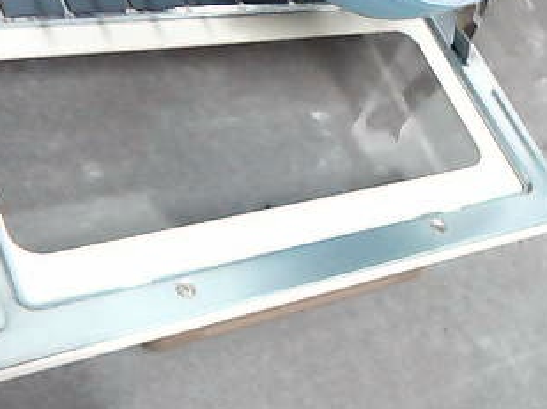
> What's the camera's distance to the door @ (x=208, y=257)?
[1] 13 cm [2] 20 cm [3] 32 cm [4] 49 cm
3
> Can you tell how far the surface at (x=183, y=105) is from the camera?
[1] 22 cm [2] 144 cm [3] 77 cm [4] 41 cm
4
> Would you say the surface at (x=105, y=110) sits under 30 cm away from the camera?
[1] Yes [2] No
2
> how far between the surface at (x=105, y=110) and the surface at (x=216, y=293)
[1] 42 cm [2] 19 cm [3] 13 cm [4] 28 cm
3
> Which has more distance from the camera: the surface at (x=216, y=293) or the surface at (x=524, y=369)?
[1] the surface at (x=524, y=369) [2] the surface at (x=216, y=293)
1
> How much distance separates the camera from the surface at (x=367, y=379)?
[1] 36 cm [2] 72 cm
1
> Depth of the surface at (x=349, y=393) from the viewer?
[1] 68 cm [2] 35 cm [3] 18 cm [4] 9 cm
2
> Please report the distance between the lens and the surface at (x=137, y=229).
[1] 113 cm [2] 64 cm [3] 36 cm
3
